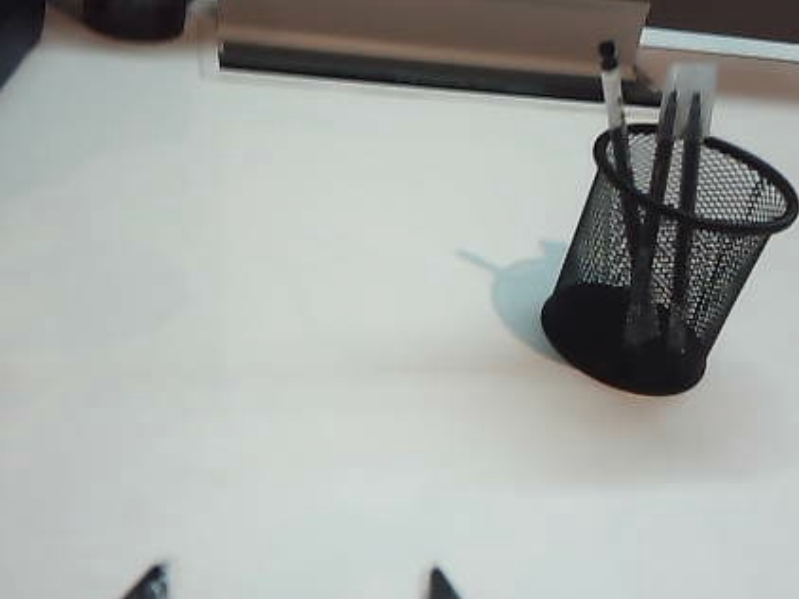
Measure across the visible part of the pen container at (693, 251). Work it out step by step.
Physical size ~ 12.5 cm
Opposite edges: (629, 389), (708, 139)
Size in pixels = sqrt((708 - 629)**2 + (389 - 139)**2) = 262 px
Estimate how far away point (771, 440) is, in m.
0.39
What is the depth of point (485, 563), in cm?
31.1
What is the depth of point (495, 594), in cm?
30.1
